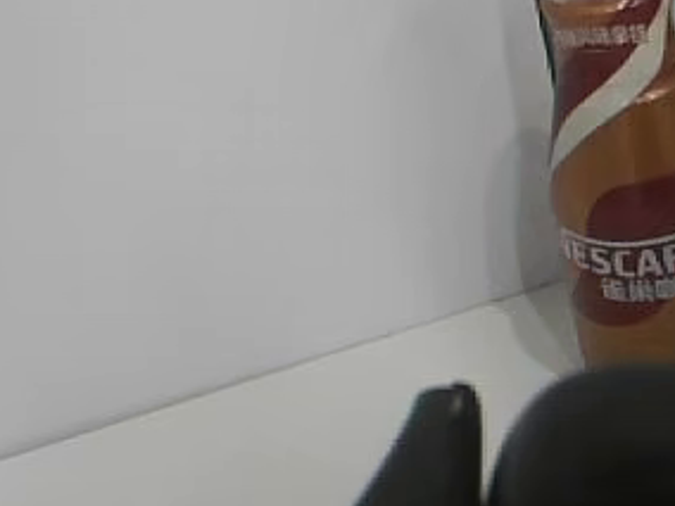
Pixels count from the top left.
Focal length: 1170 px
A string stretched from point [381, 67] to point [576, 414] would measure 29.9 centimetres.
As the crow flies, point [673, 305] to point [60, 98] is 19.8 centimetres.
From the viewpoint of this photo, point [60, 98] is 37.4 centimetres away.
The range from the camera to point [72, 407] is 42.9 centimetres.
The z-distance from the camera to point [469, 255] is 42.1 centimetres.
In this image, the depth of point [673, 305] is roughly 33.1 centimetres.
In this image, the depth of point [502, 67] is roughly 38.8 centimetres.
